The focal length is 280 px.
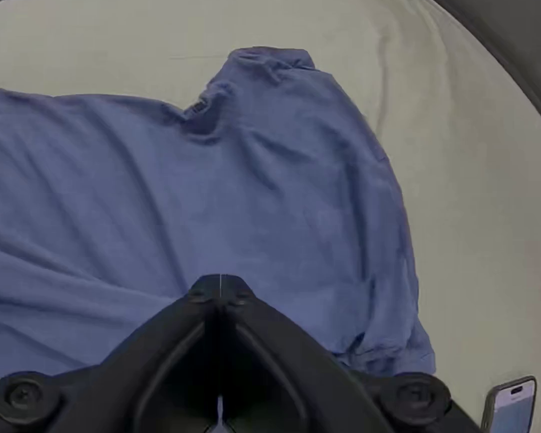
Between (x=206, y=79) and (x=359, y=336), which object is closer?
(x=359, y=336)

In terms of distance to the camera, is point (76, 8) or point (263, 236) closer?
point (263, 236)

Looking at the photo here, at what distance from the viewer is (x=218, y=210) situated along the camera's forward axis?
0.222 metres

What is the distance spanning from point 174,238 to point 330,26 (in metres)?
0.480

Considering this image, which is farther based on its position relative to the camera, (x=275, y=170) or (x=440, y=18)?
(x=440, y=18)

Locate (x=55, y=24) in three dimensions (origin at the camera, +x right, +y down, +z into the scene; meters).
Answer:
(-0.520, -0.456, 0.444)

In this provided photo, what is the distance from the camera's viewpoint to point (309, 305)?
0.691ft

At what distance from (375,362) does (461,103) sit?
1.293 ft

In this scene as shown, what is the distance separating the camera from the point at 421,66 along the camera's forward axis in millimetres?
405

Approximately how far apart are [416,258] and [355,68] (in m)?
0.288

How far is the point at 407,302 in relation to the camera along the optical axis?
22.1 cm

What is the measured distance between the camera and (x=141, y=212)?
21.2cm

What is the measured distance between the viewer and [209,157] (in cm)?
23.8

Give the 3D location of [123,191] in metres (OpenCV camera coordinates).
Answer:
(-0.122, -0.018, 0.216)

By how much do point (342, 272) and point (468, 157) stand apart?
241 millimetres

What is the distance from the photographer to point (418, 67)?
1.321 ft

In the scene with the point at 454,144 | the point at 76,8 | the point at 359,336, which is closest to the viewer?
the point at 359,336

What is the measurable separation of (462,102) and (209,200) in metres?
0.417

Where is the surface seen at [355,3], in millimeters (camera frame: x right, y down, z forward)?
(226, -478, 527)

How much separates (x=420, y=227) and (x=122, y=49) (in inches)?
19.88

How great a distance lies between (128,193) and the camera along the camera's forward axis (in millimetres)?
217

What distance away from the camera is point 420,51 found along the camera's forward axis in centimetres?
43.5

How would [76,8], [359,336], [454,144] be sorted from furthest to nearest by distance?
[76,8]
[454,144]
[359,336]
